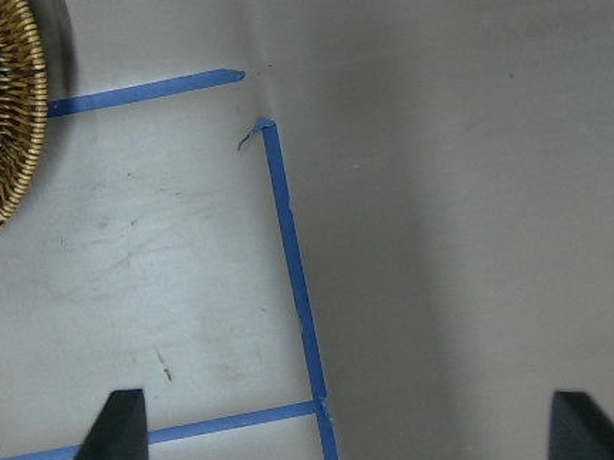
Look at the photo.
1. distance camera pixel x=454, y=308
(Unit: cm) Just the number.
46.0
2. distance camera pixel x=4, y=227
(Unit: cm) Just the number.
42.8
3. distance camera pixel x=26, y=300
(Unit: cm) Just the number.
44.1
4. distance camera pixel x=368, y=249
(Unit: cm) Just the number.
44.6
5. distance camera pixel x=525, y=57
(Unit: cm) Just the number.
41.9
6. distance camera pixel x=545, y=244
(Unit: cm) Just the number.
45.2
